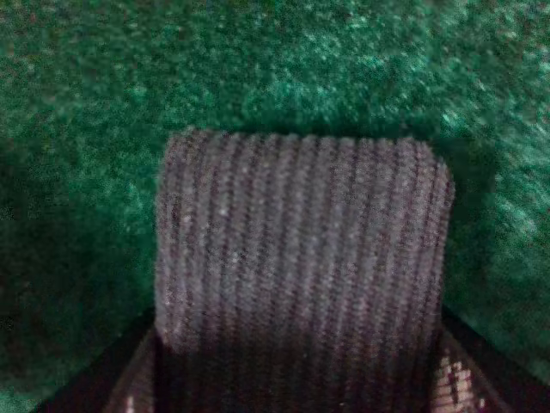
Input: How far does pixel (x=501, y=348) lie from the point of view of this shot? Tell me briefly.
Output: From where the picture was taken, pixel (x=501, y=348) is about 12.9 cm away.
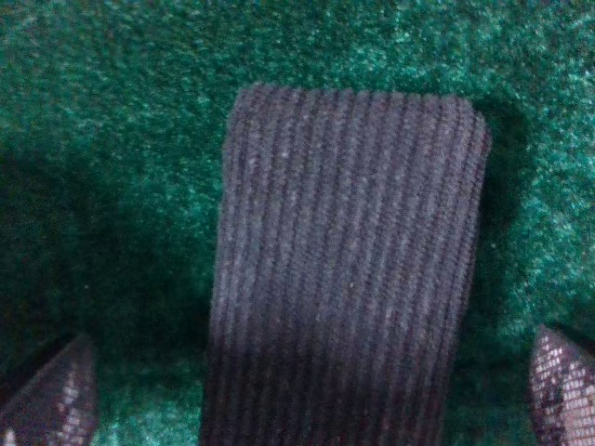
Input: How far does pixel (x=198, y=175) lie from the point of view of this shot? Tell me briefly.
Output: From where the picture was taken, pixel (x=198, y=175) is about 14.3 cm away.
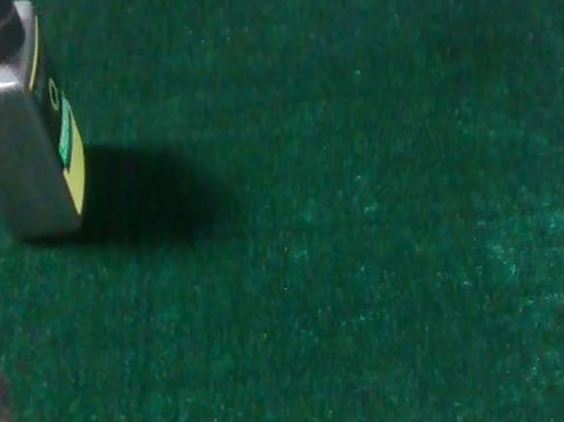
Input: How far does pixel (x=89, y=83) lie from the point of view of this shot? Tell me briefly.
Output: From where the picture was taken, pixel (x=89, y=83) is about 55.1 cm away.
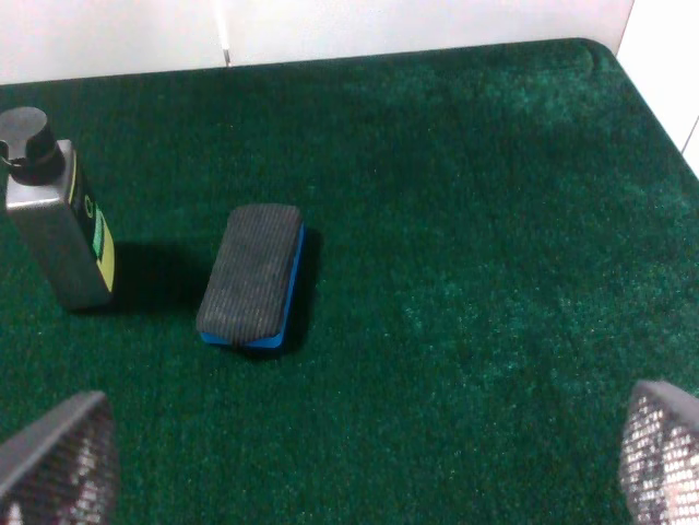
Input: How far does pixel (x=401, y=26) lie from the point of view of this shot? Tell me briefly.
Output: From where the picture was taken, pixel (x=401, y=26) is about 63.9 cm away.
